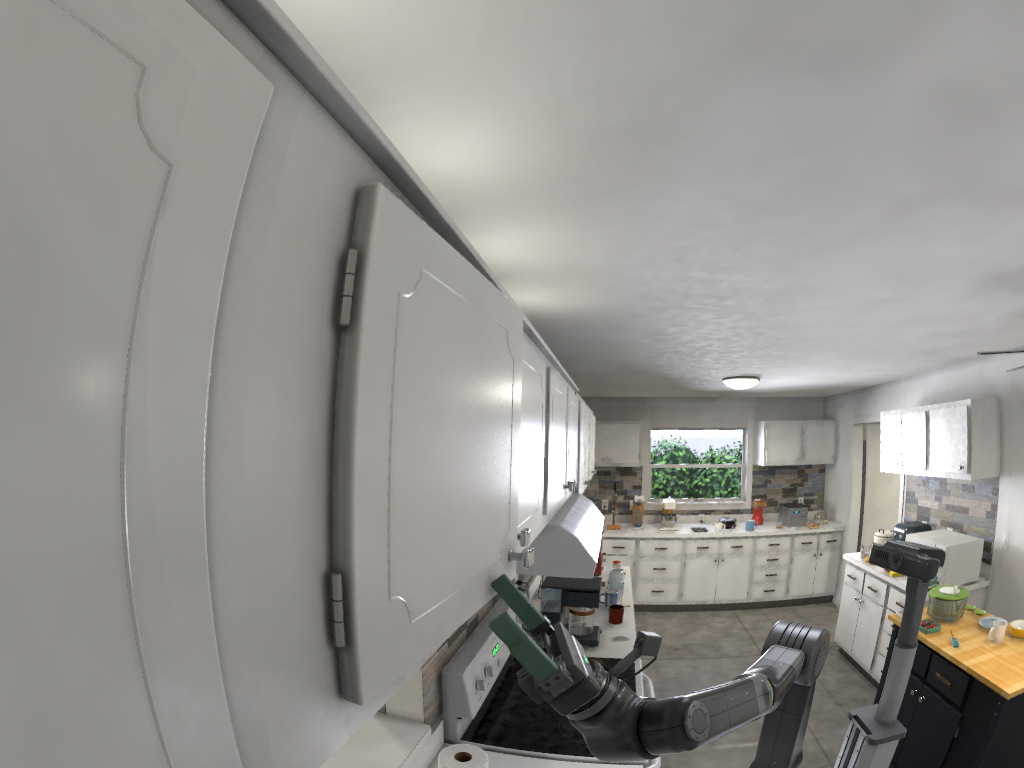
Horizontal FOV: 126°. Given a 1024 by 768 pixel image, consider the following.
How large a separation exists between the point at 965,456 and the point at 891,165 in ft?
8.610

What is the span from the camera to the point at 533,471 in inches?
34.84

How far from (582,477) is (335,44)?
199.7 centimetres

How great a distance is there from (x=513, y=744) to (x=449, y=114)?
1.625m

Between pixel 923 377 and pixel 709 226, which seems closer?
pixel 709 226

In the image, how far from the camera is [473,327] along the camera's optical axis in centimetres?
46.0

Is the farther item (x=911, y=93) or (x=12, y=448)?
(x=911, y=93)

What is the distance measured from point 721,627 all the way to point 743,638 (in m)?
0.343

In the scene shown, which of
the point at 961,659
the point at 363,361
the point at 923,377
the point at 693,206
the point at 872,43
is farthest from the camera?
the point at 923,377

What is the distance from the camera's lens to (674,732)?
0.355 metres

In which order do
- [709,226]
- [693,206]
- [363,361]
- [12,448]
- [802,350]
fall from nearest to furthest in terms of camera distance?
[12,448] < [363,361] < [693,206] < [709,226] < [802,350]

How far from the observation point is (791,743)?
533 millimetres

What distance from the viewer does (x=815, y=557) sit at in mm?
4060

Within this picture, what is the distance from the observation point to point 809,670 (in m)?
0.512

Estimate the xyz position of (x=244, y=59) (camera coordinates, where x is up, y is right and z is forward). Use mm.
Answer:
(149, -123, 152)

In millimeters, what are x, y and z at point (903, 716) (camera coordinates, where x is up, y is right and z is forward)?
(-1697, 1998, 1322)

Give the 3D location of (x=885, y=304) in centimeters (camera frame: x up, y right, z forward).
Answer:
(30.4, 143.0, 136.3)

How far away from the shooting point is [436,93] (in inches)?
23.52

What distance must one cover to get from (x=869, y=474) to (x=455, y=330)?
527.9 centimetres

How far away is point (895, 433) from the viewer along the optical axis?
9.155 ft

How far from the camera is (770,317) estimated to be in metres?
1.708

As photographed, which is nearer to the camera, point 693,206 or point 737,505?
point 693,206

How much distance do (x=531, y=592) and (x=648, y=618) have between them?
2442 millimetres
